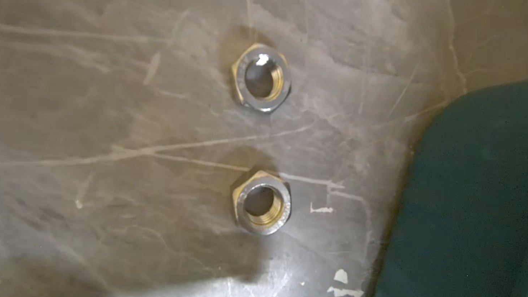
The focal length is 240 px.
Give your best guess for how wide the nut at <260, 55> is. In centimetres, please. 2.1 cm
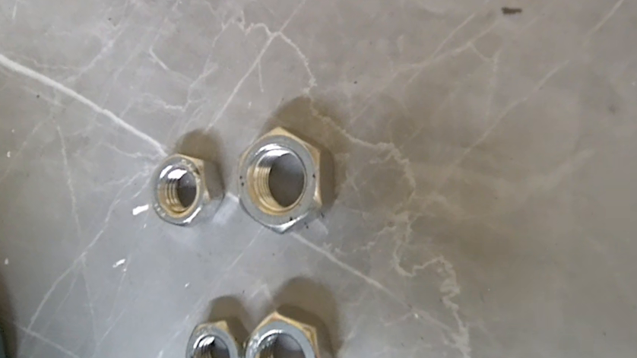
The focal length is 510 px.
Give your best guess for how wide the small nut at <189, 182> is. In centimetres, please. 2.2 cm
